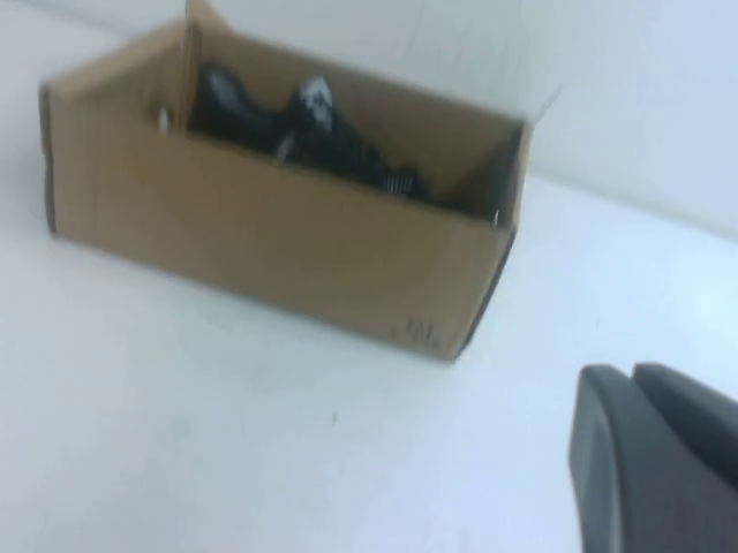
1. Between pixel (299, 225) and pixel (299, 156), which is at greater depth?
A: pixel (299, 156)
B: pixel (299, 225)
A
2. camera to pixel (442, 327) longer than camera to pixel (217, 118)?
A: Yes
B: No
B
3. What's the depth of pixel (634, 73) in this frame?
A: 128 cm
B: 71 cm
B
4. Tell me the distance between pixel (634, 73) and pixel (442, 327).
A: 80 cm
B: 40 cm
B
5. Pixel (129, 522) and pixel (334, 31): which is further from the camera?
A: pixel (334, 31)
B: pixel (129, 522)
A
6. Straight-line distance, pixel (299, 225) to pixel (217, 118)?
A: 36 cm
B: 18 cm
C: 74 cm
B
